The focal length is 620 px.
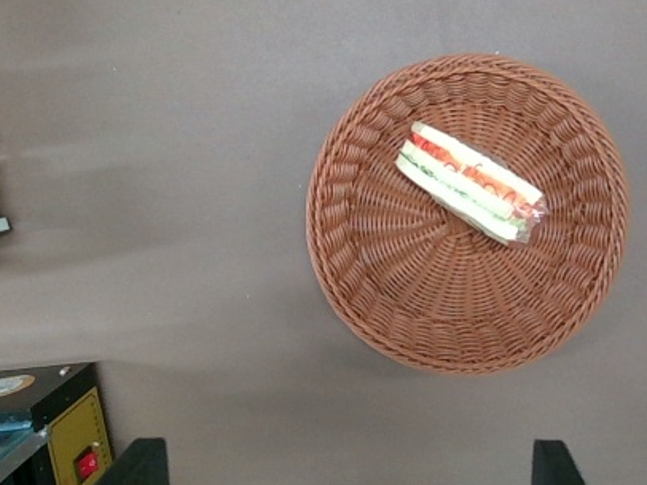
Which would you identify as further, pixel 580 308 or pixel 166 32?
pixel 166 32

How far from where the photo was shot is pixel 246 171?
2.043 ft

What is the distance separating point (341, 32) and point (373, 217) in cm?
17.8

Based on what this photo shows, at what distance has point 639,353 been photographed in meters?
0.602

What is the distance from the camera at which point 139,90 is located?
62.3 centimetres

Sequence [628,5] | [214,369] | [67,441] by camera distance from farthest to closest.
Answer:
[214,369] → [67,441] → [628,5]

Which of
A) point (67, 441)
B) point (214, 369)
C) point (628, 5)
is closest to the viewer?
point (628, 5)

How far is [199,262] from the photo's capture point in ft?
2.112

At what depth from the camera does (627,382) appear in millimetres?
608

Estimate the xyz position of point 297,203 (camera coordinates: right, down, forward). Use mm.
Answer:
(-24, -38, 621)

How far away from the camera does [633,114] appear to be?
0.566m

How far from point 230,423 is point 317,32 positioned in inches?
16.07

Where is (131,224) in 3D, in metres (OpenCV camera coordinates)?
(-0.189, -0.018, 0.646)

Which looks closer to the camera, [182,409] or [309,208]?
[309,208]

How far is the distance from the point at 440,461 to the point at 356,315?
0.651ft

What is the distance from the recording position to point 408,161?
1.827 ft

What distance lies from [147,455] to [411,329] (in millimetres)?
482

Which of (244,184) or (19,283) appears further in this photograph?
(19,283)

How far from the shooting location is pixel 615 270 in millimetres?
541

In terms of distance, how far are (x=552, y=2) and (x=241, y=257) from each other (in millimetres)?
389

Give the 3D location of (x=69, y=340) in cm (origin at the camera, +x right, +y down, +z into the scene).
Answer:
(-26.0, 10.2, 67.4)

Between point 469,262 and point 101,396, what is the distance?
0.410 meters

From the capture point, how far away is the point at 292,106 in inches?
23.88
